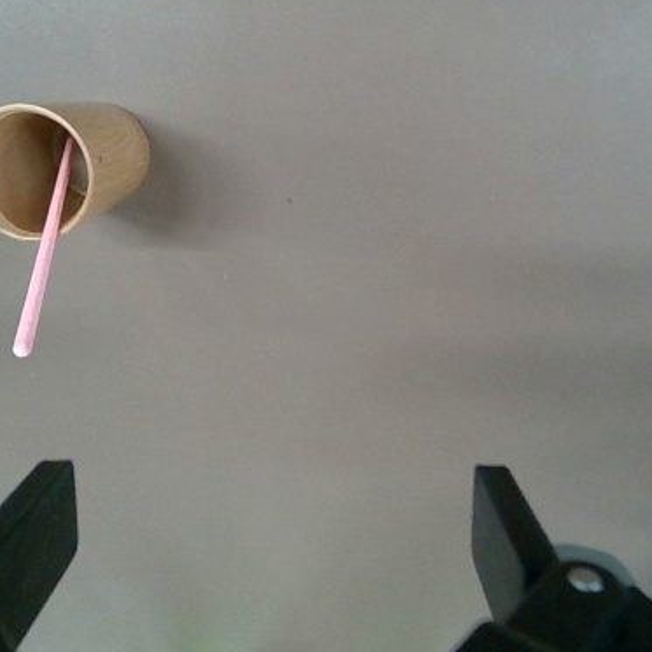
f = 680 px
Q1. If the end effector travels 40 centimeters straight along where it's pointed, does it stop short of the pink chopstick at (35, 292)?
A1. nope

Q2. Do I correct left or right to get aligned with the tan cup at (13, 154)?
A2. left

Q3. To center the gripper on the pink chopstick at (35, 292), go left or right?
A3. left

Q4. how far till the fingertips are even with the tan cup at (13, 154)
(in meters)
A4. 0.297

